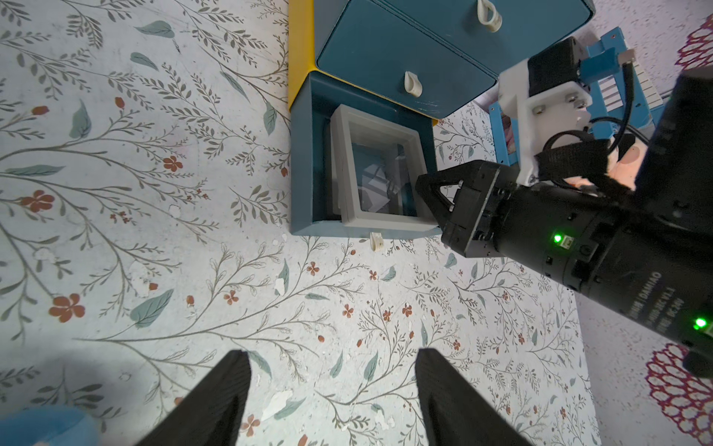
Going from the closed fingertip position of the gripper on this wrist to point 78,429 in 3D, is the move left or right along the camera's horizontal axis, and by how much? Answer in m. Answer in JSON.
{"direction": "left", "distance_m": 0.146}

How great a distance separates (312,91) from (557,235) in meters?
0.232

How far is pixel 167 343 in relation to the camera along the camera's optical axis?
19.9cm

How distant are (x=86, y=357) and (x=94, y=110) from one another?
18.3 cm

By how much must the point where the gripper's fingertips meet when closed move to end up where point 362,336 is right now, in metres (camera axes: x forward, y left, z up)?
(0.189, -0.027, -0.073)

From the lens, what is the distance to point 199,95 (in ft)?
0.830

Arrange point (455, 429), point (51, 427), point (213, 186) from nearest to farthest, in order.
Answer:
point (455, 429) < point (51, 427) < point (213, 186)

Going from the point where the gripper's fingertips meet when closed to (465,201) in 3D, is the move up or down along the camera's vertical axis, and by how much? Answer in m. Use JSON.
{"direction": "up", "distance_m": 0.064}

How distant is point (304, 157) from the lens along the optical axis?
246 millimetres

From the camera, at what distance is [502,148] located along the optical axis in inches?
20.53

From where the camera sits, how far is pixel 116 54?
22.5 cm

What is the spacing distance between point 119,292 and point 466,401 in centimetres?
23.9

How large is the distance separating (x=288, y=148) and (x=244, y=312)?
0.561 feet

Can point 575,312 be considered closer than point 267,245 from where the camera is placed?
No

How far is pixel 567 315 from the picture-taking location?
535 millimetres

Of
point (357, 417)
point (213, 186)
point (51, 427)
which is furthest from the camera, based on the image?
point (357, 417)

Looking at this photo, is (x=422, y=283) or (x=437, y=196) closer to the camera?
(x=437, y=196)

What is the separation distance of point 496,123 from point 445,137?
0.626ft

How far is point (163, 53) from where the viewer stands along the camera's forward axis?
0.801 feet

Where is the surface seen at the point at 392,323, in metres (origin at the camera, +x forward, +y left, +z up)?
(0.307, -0.066, -0.119)

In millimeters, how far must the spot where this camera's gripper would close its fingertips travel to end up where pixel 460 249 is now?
134

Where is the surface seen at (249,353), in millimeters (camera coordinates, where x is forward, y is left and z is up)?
(226, 81, -113)

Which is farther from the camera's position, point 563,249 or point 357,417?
point 357,417

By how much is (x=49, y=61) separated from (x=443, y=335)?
487 mm

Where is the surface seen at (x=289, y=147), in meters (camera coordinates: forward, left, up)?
(0.290, 0.058, 0.079)

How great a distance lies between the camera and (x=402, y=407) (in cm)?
28.9

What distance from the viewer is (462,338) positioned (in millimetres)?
360
